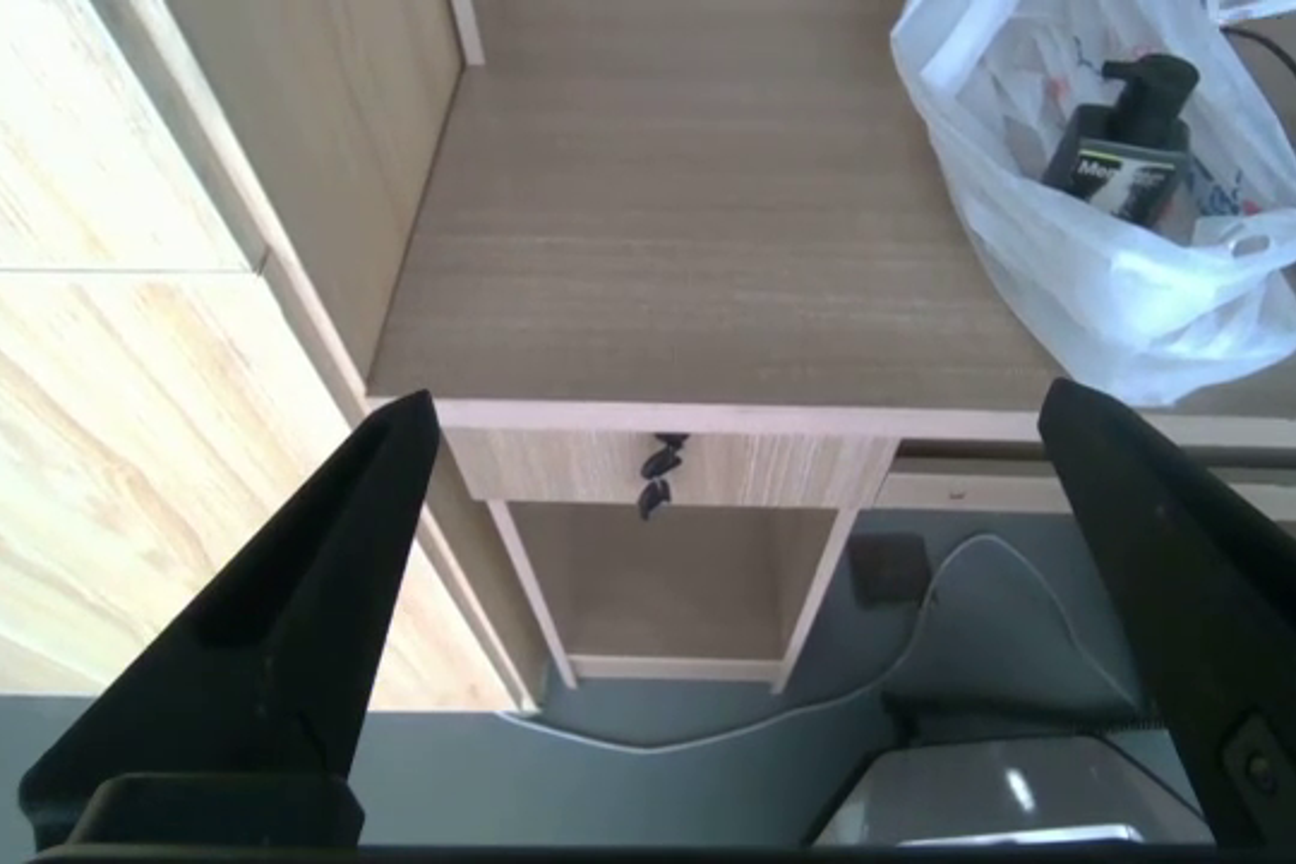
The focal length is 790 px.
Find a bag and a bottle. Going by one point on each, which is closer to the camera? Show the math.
Bag: at (1160, 310), depth: about 37.5 cm
Bottle: at (1119, 166), depth: about 42.2 cm
Depths: 37.5 < 42.2
Closer: bag
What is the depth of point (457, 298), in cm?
48.2
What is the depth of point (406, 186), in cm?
50.5
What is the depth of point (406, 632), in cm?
73.8
